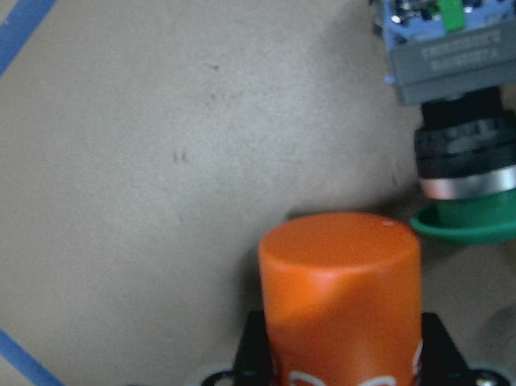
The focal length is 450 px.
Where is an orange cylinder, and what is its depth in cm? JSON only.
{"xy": [340, 273], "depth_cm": 11.5}
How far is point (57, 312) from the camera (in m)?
0.172
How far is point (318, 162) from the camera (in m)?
0.149
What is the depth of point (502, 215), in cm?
11.5
